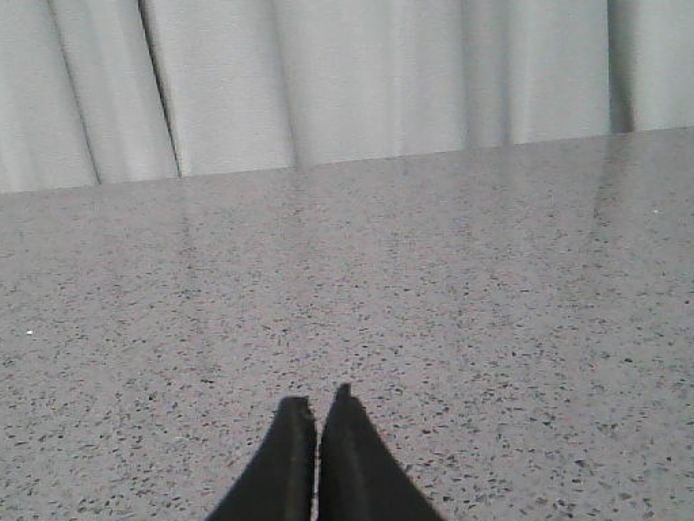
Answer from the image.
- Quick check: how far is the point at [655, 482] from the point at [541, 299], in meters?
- 0.131 m
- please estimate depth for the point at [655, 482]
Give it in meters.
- 0.227 m
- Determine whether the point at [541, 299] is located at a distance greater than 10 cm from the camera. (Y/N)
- Y
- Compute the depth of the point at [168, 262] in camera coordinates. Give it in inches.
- 16.6 in
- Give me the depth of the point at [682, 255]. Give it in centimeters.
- 38.3 cm
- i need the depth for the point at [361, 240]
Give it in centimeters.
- 43.5 cm
